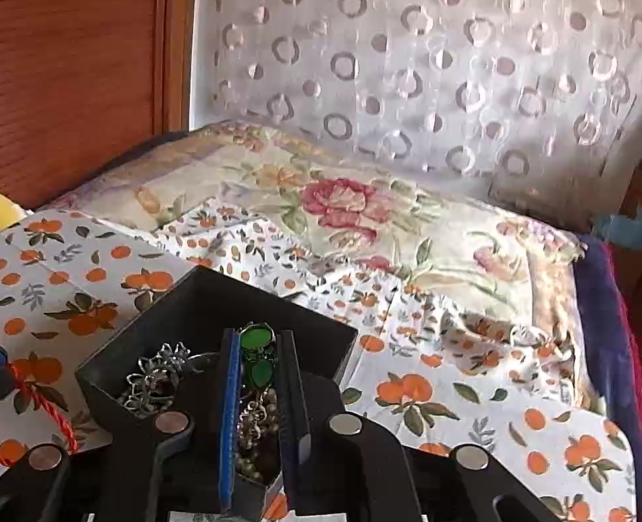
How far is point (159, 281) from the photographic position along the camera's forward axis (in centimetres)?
35.2

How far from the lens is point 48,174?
2.902ft

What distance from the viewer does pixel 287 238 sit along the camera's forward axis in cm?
94.8

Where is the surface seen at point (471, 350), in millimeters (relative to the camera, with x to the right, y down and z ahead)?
(267, 158, 677)

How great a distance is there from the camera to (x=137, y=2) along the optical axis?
0.948m

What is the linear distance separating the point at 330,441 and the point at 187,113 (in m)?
2.481

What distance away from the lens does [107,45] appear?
91.4cm

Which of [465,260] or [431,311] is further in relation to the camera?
[465,260]

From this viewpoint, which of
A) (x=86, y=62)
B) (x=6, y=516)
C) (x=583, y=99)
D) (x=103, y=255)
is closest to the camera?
(x=6, y=516)

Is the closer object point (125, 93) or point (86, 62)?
point (86, 62)

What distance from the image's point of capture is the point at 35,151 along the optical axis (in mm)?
814

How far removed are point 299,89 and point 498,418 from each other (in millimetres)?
2019

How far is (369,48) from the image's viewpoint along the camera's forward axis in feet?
5.888

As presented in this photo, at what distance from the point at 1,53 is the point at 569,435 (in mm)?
1136

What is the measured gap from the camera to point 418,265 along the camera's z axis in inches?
37.23

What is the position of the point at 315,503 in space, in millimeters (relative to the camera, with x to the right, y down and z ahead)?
(1, 47, 70)

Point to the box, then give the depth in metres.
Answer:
(107, 380), 0.223 metres

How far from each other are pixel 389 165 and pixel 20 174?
5.617ft

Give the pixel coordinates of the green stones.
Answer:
[258,353]
